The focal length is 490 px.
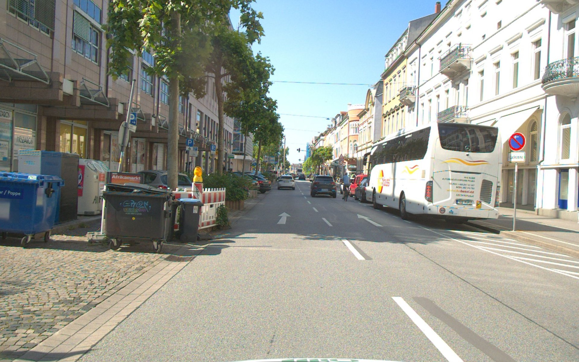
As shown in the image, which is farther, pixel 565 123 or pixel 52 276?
pixel 565 123

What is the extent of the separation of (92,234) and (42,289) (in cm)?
424

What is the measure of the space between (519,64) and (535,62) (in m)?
1.29

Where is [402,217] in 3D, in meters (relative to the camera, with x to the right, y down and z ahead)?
(4.38, 1.53, 19.63)

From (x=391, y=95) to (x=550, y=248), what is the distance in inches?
1968

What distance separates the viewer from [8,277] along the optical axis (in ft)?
22.1

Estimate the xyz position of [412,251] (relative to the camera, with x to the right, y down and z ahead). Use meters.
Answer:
(2.46, 1.45, 10.07)

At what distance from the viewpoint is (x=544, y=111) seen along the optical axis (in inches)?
946

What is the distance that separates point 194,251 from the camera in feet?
32.6

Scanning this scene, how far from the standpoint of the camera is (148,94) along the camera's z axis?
36432 millimetres

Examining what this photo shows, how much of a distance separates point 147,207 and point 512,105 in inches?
944

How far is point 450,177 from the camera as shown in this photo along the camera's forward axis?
53.2 ft

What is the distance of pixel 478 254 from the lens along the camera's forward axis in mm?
10376

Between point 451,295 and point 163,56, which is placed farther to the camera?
point 163,56

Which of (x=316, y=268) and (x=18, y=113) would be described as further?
(x=18, y=113)

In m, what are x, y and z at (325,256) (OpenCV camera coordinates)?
(0.60, 1.45, 9.49)

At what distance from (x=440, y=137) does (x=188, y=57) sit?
855 centimetres

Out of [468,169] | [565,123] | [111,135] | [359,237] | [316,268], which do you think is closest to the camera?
[316,268]

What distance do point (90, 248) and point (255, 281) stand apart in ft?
13.4

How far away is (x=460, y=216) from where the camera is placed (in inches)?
649

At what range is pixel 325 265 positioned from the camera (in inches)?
335

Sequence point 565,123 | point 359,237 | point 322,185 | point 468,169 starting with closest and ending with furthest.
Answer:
point 359,237
point 468,169
point 565,123
point 322,185

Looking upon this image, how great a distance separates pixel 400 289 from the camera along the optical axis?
6.93 meters
